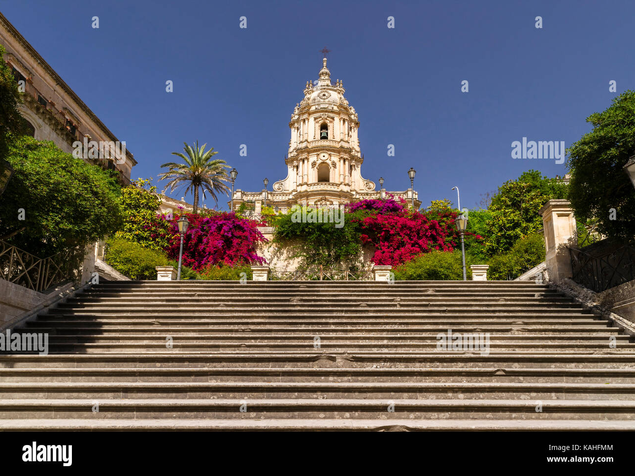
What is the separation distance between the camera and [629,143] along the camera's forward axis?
8.67 meters

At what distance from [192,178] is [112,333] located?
104ft

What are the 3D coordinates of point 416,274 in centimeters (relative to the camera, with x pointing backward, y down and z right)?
(-1731, 151, 404)

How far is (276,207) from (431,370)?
143ft

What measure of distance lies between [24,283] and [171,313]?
3.45 meters

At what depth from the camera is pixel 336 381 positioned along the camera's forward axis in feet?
22.1

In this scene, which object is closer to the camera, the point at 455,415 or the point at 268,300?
the point at 455,415

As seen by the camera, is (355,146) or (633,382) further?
(355,146)

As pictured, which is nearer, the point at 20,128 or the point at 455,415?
the point at 455,415

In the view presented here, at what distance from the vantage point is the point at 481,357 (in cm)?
713

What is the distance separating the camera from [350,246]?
22.6m

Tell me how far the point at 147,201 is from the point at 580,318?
77.9 ft

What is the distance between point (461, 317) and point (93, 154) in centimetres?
3385

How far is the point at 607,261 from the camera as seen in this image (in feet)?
33.2

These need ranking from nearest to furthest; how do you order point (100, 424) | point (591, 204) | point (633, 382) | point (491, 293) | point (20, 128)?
point (100, 424), point (633, 382), point (20, 128), point (591, 204), point (491, 293)

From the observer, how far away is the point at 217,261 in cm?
2202

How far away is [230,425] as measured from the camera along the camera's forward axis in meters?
5.15

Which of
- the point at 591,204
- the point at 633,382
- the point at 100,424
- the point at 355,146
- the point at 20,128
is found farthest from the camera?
the point at 355,146

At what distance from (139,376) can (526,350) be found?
6.85m

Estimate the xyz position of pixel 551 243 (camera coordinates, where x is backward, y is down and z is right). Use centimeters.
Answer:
(-1216, 16, 673)

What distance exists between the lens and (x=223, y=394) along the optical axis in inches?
247

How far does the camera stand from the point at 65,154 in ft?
38.1

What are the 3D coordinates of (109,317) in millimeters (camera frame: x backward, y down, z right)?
(-9714, 1817, -4760)
